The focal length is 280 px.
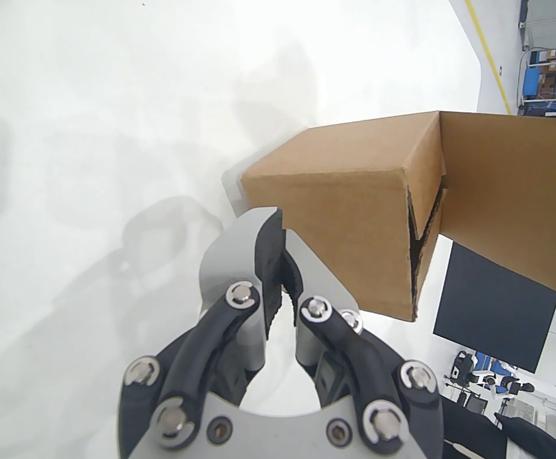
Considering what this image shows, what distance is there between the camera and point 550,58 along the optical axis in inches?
198.95

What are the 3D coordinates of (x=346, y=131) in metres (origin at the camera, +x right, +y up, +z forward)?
(0.040, 0.057, 0.165)

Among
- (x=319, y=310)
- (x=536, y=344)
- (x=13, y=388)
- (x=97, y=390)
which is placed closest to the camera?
(x=319, y=310)

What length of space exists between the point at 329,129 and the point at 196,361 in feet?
0.51

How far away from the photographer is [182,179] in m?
0.14

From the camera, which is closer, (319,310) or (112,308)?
(319,310)

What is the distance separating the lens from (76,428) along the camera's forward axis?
0.399 ft

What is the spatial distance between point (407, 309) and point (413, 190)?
0.06 meters

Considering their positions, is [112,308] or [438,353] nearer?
[112,308]

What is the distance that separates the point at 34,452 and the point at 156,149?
0.472 feet

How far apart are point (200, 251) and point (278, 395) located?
0.15m

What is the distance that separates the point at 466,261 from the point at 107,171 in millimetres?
1159

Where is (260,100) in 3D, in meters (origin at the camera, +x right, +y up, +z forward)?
(-0.010, 0.076, 0.166)

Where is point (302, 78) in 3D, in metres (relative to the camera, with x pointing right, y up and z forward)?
(0.016, 0.100, 0.186)

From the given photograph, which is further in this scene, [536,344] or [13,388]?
[536,344]

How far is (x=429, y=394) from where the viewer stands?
67 mm

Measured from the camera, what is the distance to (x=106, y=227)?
12.0cm

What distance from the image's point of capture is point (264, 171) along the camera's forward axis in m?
0.15

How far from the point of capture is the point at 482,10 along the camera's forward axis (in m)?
2.61

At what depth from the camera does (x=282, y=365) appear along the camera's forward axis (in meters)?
0.22

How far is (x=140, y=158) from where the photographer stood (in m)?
0.12

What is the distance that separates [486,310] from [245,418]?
46.26 inches

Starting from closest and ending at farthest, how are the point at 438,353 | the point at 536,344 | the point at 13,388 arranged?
1. the point at 13,388
2. the point at 536,344
3. the point at 438,353
